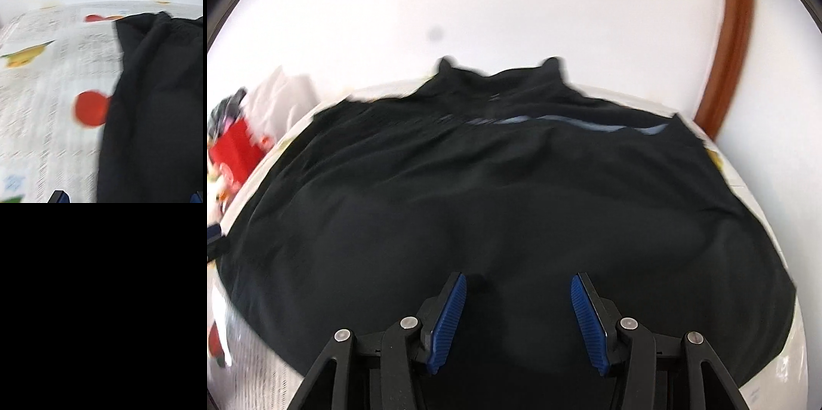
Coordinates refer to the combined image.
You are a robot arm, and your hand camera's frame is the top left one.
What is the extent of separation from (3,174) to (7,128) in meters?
0.053

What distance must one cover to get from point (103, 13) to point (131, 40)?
19.7 centimetres

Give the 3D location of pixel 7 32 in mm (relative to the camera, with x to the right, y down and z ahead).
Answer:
(-177, -133, 408)

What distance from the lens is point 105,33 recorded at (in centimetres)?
35.8

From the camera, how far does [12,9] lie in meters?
0.491

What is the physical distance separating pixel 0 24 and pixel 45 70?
321mm

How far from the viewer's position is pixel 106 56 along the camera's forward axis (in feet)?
0.996

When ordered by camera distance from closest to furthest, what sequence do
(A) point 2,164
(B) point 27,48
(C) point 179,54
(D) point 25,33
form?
(A) point 2,164 < (C) point 179,54 < (B) point 27,48 < (D) point 25,33

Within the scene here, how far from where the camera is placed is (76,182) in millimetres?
168

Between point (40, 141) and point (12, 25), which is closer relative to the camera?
point (40, 141)

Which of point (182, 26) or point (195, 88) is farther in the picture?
point (182, 26)

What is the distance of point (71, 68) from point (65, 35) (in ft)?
0.318

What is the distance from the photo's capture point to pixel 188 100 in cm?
18.4

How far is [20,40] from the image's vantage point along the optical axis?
1.203 feet

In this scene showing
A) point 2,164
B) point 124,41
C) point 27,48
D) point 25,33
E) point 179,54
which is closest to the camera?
point 2,164

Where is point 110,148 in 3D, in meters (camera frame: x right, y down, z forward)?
(0.006, 0.032, 0.158)

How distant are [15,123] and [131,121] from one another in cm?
11.8

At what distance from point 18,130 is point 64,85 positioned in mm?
74

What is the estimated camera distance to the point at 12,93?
25.8 cm

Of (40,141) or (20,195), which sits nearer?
(20,195)

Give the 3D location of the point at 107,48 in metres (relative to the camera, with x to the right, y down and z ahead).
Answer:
(0.007, -0.073, 0.320)

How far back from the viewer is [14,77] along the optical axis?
0.931ft

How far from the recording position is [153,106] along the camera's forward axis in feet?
0.600
